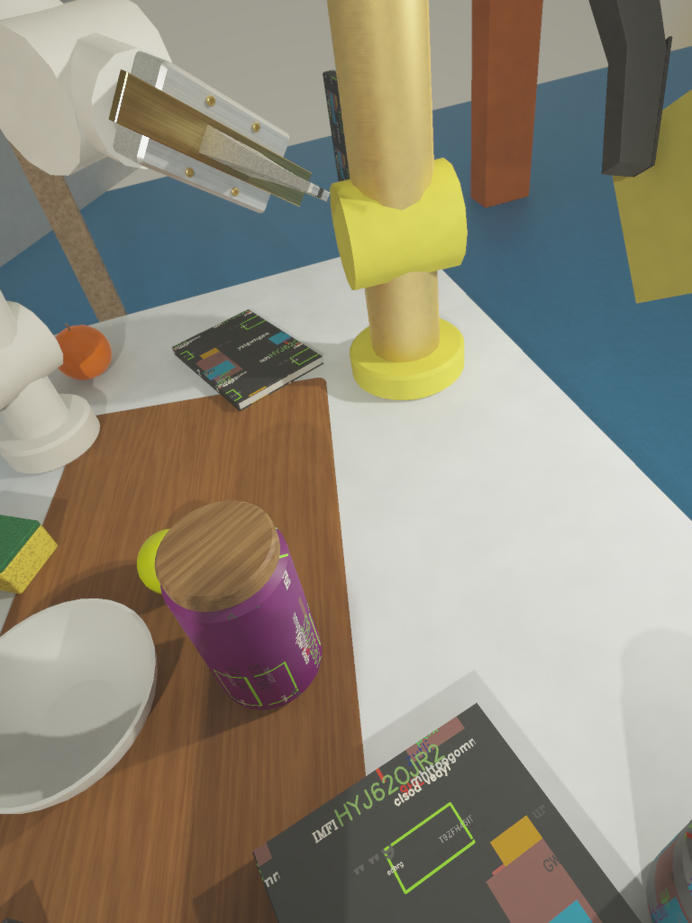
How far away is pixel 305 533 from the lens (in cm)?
53.6

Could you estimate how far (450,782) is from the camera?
34.7 centimetres

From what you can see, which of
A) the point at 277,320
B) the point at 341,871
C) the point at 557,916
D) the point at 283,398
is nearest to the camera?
the point at 557,916

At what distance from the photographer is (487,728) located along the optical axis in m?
0.366

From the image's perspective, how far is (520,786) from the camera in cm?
34.1

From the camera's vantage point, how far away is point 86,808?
0.392 meters

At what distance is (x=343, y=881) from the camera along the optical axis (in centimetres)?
32.0

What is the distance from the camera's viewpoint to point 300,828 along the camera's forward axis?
34.2 cm

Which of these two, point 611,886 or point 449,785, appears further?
point 449,785

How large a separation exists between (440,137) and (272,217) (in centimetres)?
150.0

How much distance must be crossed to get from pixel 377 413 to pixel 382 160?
25.3 centimetres

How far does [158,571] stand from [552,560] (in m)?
0.315

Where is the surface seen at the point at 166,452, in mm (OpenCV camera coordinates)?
(-203, -11, 650)

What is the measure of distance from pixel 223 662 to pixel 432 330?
1.374ft

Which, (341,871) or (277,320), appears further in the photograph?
(277,320)

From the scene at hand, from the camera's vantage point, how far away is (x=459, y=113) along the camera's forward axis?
437.6cm

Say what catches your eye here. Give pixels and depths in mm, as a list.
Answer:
- book (246, 358): 743 mm

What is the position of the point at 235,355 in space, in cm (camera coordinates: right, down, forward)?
(-14.4, -13.8, 75.1)
